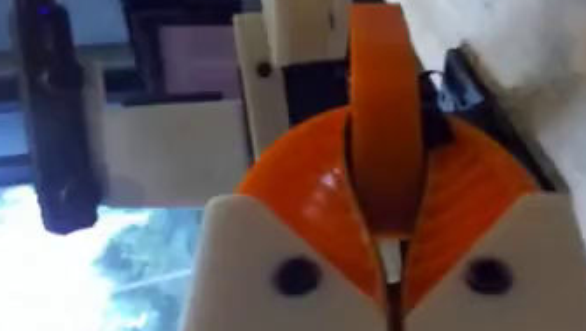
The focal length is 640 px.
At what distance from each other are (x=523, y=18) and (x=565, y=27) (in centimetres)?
5.6

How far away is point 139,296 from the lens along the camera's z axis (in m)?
3.027

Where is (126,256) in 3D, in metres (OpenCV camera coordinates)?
(-0.751, 0.412, 3.132)

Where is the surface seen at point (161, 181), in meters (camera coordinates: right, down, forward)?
(-0.070, 0.008, 0.364)

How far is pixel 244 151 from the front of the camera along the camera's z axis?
0.361 meters

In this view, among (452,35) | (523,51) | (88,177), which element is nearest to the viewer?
(88,177)

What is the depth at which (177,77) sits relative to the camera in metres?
1.309

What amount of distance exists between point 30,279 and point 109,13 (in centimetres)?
132.5

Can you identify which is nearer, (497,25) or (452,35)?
(497,25)

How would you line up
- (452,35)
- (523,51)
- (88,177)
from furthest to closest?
(452,35) → (523,51) → (88,177)

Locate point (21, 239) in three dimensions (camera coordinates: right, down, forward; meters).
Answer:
(-1.201, 0.321, 3.111)

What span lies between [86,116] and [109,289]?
2.810 metres

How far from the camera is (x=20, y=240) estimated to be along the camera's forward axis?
3.104 metres

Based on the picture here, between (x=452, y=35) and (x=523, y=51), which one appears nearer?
(x=523, y=51)

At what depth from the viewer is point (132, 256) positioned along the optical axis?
3.134 m

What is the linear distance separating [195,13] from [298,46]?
5.633 ft

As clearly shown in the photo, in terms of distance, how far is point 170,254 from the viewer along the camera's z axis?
316.0 centimetres

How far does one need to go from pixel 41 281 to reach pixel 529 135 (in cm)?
288.1

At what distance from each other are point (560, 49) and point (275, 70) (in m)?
0.199

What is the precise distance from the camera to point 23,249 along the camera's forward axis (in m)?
3.084

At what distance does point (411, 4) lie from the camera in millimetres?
675

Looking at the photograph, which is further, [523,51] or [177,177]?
[523,51]

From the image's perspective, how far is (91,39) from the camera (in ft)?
11.060
